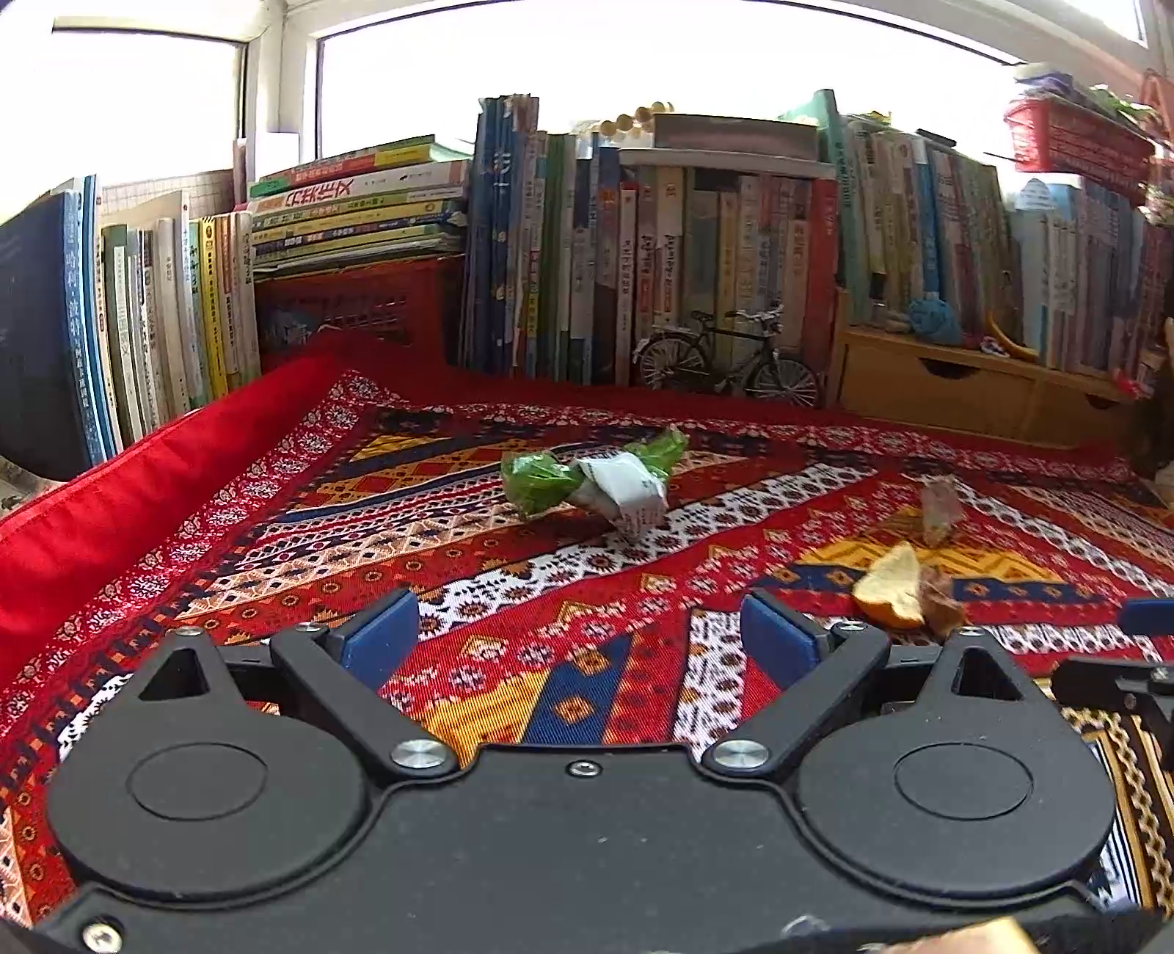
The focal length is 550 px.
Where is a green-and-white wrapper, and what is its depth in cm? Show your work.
Pixel: (595, 478)
Endpoints: (513, 505), (668, 479)
Size in the image = √((668 - 513)² + (505 - 479)²) = 157 px
Actual size ≈ 8.6 cm
Depth = focal length · actual size / size in the image = 550 · 8.6 / 157 = 30.1 cm
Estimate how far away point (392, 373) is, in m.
0.479
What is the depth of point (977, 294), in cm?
46.2
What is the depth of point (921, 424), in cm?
46.7
